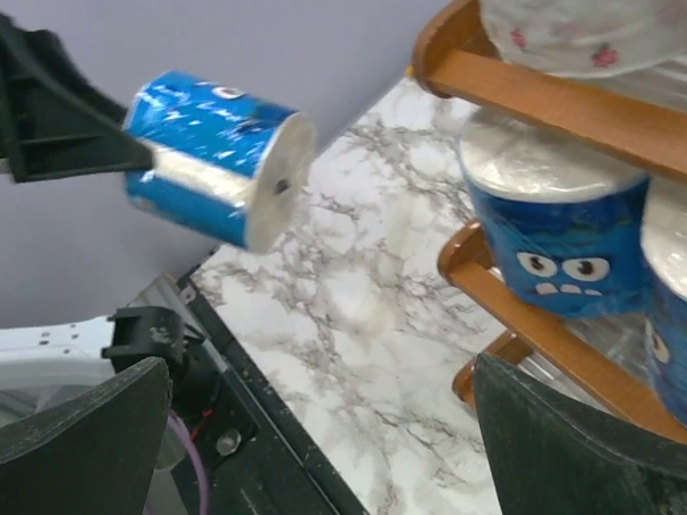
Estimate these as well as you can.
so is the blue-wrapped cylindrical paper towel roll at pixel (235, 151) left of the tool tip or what yes
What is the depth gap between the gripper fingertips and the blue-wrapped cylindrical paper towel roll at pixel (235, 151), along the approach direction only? Estimated 0.203 meters.
